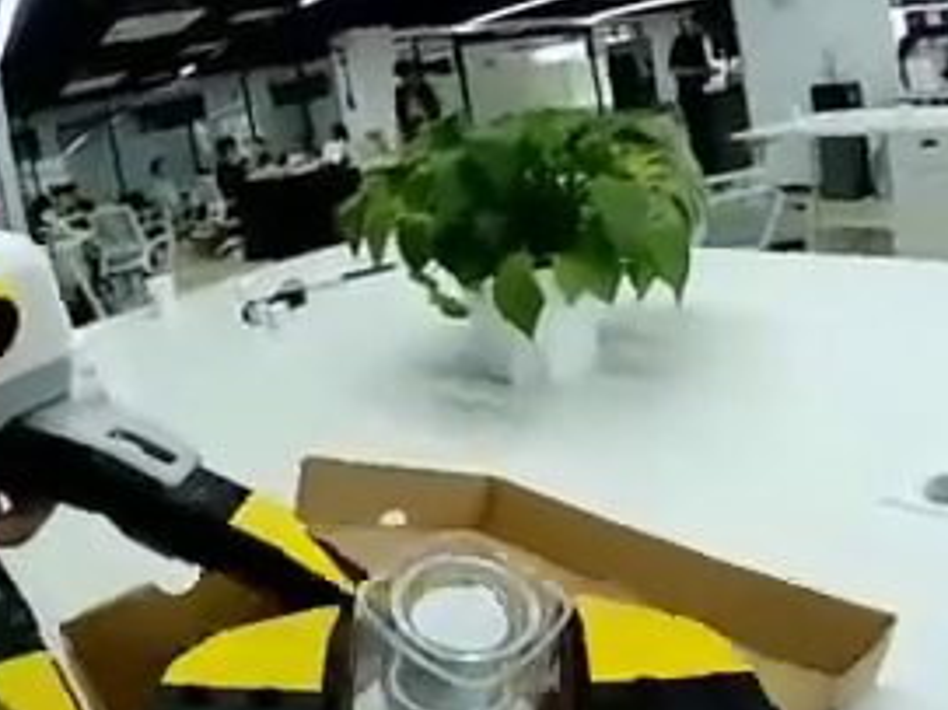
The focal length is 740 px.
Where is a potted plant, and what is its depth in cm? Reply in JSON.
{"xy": [526, 215], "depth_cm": 69.5}
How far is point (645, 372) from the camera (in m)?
0.756
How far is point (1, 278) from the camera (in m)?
0.194
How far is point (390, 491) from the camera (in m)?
0.454
